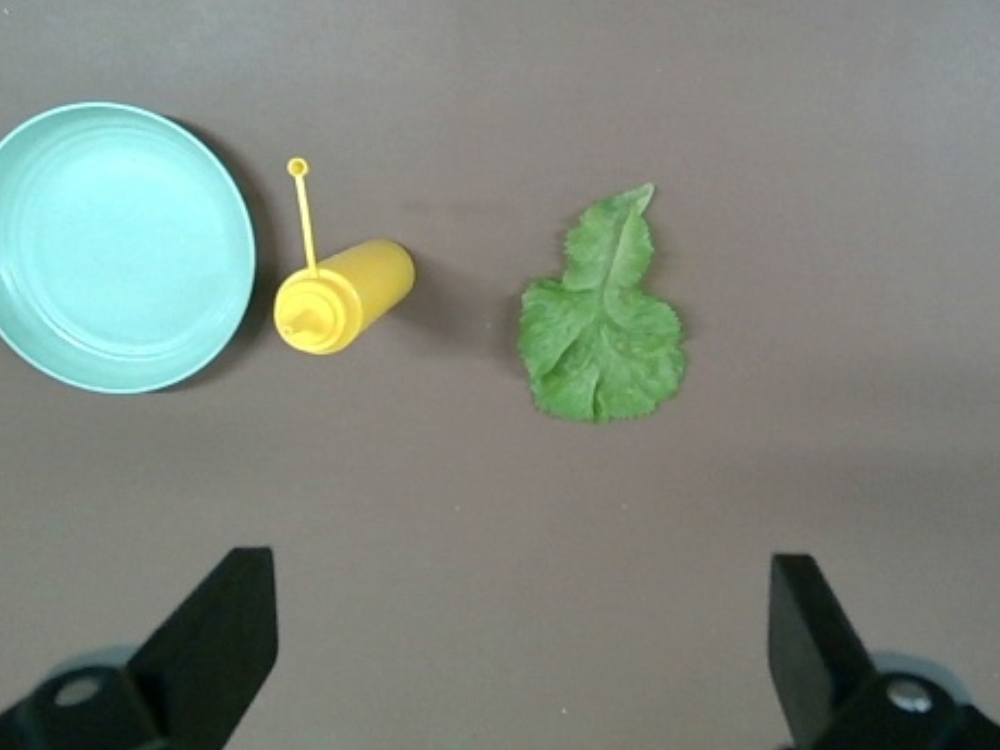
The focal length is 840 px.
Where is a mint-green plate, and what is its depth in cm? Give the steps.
Pixel: (105, 244)
Opposite edges: (2, 140), (216, 354)
Apparent size = √((216 − 2)² + (354 − 140)²) = 303 px
Real size ≈ 20.0 cm
Distance from the camera = focal length × real size / apparent size = 840 × 20.0 / 303 = 55.4 cm
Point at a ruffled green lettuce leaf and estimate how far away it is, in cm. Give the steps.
Pixel: (601, 318)
Opposite edges: (576, 224), (617, 417)
Apparent size = √((617 − 576)² + (417 − 224)²) = 197 px
Real size ≈ 14.1 cm
Distance from the camera = focal length × real size / apparent size = 840 × 14.1 / 197 = 60.1 cm
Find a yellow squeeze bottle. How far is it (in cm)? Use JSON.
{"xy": [346, 294], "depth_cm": 44.9}
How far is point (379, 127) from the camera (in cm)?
57.6
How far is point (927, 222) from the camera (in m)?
0.580
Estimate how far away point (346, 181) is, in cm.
58.2
